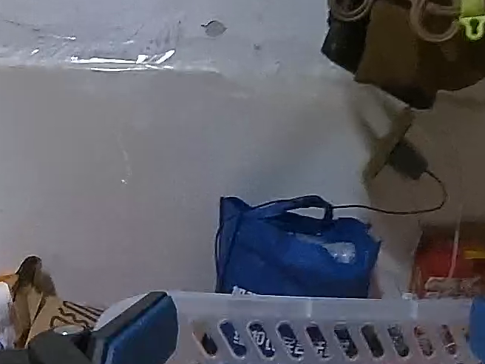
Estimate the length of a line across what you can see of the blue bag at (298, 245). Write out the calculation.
Real span ≈ 27.0 cm
Endpoints: (215, 242), (379, 249)
Span in pixels = √((379 - 215)² + (249 - 242)²) = 164 px
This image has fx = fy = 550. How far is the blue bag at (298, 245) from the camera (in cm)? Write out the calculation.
Depth = focal length · real span / span in pixels = 550 · 27.0 / 164 = 90.5 cm
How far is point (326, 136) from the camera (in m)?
0.964
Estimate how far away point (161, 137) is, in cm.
91.4
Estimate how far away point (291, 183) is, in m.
0.969
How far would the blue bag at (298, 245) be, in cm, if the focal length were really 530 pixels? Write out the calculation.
Depth = focal length · real span / span in pixels = 530 · 27.0 / 164 = 87.3 cm
